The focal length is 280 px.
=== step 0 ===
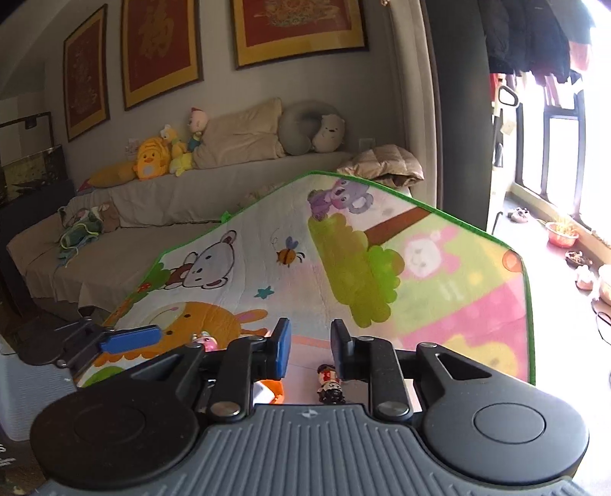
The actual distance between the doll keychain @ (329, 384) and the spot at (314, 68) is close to 136.8 cm.
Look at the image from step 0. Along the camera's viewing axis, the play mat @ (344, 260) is 56.0 cm out.
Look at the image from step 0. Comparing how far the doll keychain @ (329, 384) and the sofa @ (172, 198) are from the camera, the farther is the sofa.
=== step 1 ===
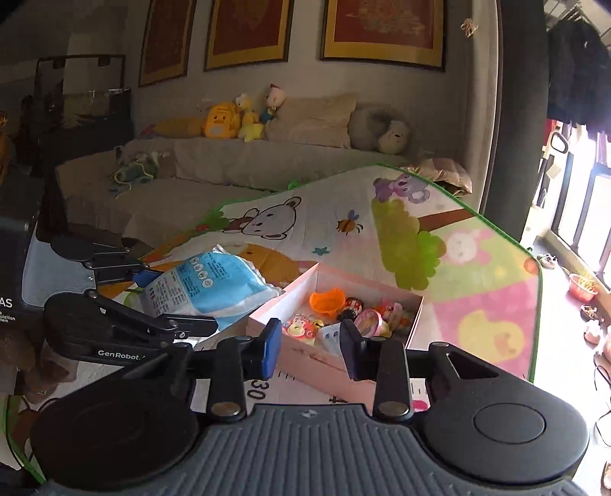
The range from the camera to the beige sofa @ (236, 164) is 155.2 cm.
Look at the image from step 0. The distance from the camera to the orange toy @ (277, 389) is 35.2 cm.
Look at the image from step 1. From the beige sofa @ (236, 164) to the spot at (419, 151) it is 101.8 cm.
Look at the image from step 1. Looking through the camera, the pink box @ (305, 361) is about 32.8 cm away.
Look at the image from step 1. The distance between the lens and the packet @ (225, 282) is 21.9 cm.
